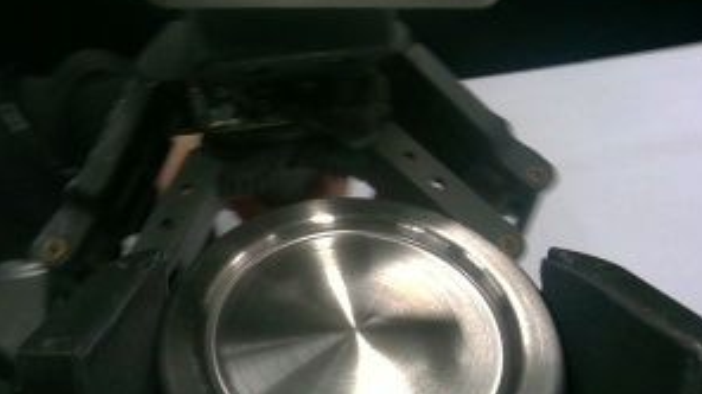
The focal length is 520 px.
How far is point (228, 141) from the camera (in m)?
0.128
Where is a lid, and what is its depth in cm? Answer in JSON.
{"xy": [356, 347], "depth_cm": 8.4}
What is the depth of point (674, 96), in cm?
44.3
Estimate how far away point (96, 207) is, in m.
0.118
